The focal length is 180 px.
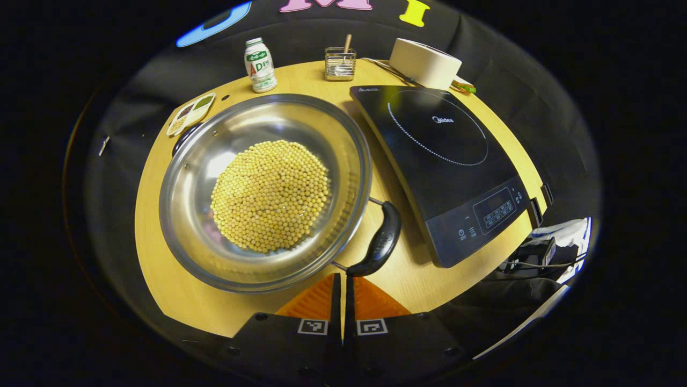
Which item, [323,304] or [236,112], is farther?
[236,112]

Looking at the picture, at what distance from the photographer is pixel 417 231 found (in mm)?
219

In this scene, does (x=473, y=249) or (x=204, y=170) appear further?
(x=204, y=170)

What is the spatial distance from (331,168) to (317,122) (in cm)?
7.6

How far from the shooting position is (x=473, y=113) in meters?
0.25

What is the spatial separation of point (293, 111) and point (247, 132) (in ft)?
0.27

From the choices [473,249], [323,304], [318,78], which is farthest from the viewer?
[318,78]

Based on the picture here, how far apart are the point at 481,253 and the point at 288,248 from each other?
30.3cm

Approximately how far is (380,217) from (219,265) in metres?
0.22

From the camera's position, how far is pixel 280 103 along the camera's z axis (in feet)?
0.67

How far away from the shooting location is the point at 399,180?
245mm

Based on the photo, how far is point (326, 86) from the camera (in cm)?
34.6

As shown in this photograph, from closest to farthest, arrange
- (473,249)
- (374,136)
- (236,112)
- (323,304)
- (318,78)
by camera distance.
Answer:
(323,304)
(473,249)
(236,112)
(374,136)
(318,78)

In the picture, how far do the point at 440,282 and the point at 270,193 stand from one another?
28.2 cm

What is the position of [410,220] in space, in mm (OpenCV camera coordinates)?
(96, 38, 225)

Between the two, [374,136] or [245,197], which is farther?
[374,136]

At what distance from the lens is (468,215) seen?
6.98 inches

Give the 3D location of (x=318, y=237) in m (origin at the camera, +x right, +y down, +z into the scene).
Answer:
(-0.028, 0.054, 0.196)

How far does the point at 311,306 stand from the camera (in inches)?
3.24

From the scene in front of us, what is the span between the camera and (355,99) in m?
0.25

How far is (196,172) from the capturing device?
18.8 cm

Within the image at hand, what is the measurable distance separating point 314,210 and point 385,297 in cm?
14.6

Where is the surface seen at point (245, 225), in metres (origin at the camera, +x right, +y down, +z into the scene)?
(-0.127, 0.043, 0.197)
